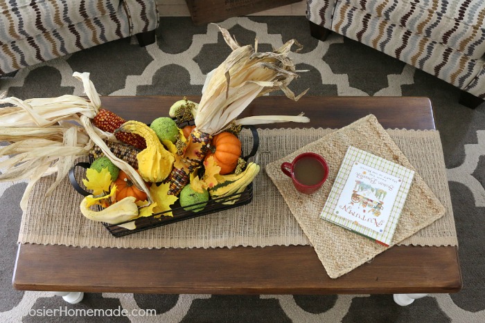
Prompt: Give the true size of the burlap table runner near (230, 222) along its longest axis. In feet, please.
Response: 3.7 ft

Prompt: Give the true size of the indian corn cob near (235, 99) along its longest axis. In feet, please.
Response: 1.5 ft

Prompt: From this photo, how wide is the burlap table runner near (230, 222), in feet?
Response: 1.0 ft

